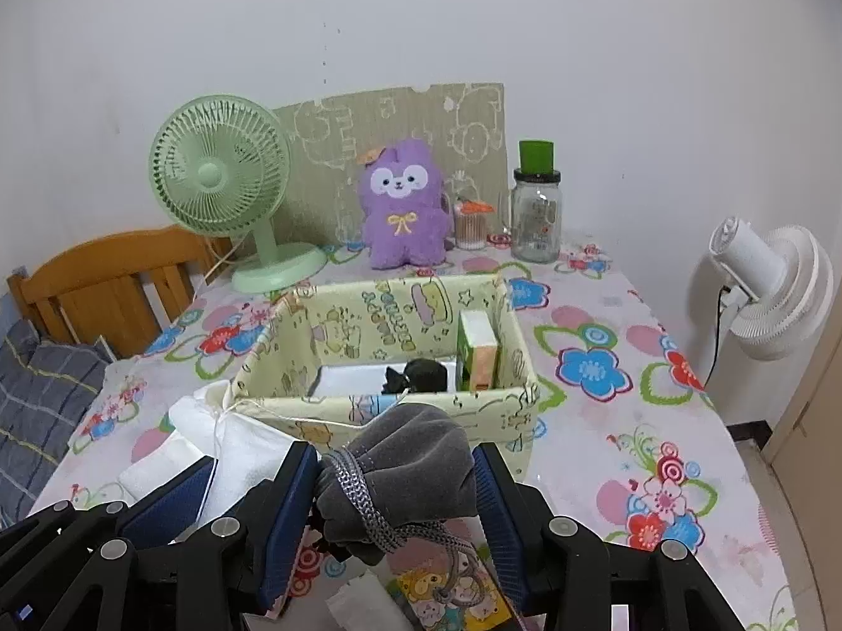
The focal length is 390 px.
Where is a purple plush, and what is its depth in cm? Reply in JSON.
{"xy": [405, 206], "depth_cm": 56.1}
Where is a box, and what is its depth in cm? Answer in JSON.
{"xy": [397, 306], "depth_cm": 34.6}
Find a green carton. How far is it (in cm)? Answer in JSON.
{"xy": [475, 351], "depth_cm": 28.2}
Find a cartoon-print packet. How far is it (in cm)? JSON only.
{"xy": [460, 609], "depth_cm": 17.9}
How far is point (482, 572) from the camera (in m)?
0.198
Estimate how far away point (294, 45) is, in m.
0.505
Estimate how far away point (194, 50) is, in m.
0.497
